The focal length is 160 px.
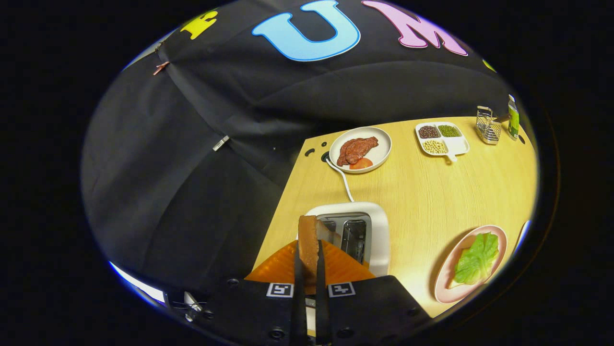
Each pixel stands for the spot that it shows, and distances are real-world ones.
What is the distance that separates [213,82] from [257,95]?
0.830 ft

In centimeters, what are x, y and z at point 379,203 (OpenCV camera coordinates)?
(15.4, 6.2, 32.8)

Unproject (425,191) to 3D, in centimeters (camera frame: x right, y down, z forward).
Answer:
(25.6, 3.2, 28.6)

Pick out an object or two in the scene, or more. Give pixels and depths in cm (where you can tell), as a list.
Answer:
- wire rack [488,126]
- leafy greens [477,257]
- pink plate [442,285]
- green bottle [513,117]
- white cable [348,190]
- white toaster [380,229]: 14.1 cm

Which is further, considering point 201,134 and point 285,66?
point 201,134

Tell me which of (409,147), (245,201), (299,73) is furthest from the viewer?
(245,201)

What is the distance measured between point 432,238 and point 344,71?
0.57 metres

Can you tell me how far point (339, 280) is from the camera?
0.08 m

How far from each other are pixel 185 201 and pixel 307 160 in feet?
1.78

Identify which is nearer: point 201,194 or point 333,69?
point 333,69

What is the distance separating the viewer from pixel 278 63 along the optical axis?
15.30 inches

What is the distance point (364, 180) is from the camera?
38.8cm

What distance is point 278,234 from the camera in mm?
411

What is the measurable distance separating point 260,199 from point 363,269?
0.77 meters

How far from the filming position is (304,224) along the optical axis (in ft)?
0.43

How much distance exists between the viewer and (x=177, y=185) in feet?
1.56

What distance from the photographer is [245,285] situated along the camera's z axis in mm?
61

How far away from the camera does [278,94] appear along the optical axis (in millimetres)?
510
